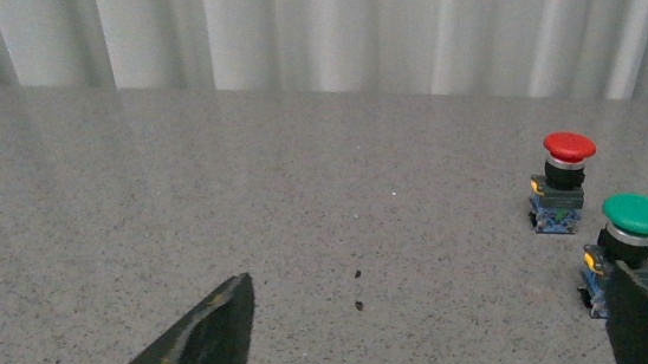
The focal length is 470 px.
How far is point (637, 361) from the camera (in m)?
0.087
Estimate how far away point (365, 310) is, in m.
0.307
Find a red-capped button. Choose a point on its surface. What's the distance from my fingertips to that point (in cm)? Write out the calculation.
Where the fingertips would meet: pixel (419, 284), depth: about 10.2 cm
Red-capped button: pixel (571, 148), depth: about 35.0 cm
Ahead = object depth - fingertip depth = 35.0 - 10.2 = 24.8 cm
Right of the fingertips: about 13.5 cm
Down from the fingertips: about -4.9 cm
Distance = sqrt(ahead^2 + right^2 + down^2) = sqrt(24.8^2 + 13.5^2 + (-4.9)^2) = 28.7 cm
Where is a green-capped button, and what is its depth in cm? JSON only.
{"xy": [640, 214], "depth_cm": 27.3}
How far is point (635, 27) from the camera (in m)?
0.639
